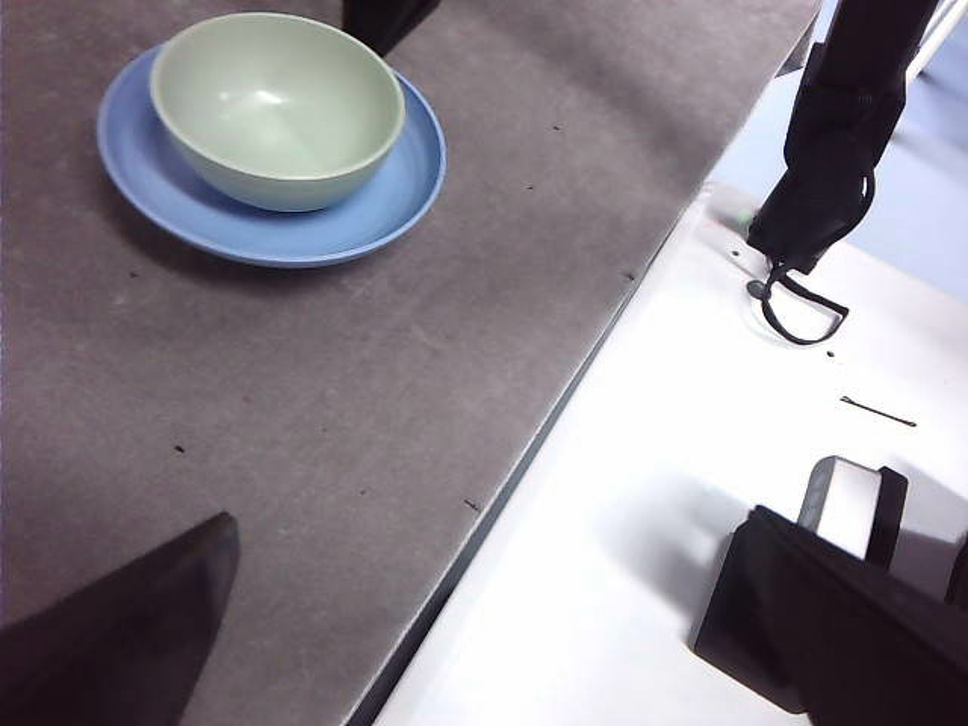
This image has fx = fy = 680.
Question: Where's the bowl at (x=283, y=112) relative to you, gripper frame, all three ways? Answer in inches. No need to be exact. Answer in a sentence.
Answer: I'd say 6 inches to the left, 3 inches up and 15 inches forward.

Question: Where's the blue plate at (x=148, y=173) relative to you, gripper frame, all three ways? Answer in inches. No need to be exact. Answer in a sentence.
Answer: I'd say 8 inches to the left, 1 inch up and 13 inches forward.

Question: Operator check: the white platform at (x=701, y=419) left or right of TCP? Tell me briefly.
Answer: Hmm, right.

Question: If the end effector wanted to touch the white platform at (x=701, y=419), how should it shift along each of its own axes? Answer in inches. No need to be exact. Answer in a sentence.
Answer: The gripper should go 5 inches to the right, 5 inches down and 12 inches forward.

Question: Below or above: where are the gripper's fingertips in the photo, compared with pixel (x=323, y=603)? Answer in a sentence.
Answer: The gripper's fingertips appear above pixel (x=323, y=603) in the photo.

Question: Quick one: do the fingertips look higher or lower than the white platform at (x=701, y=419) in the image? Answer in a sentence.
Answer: In the image, the fingertips appear lower than the white platform at (x=701, y=419).

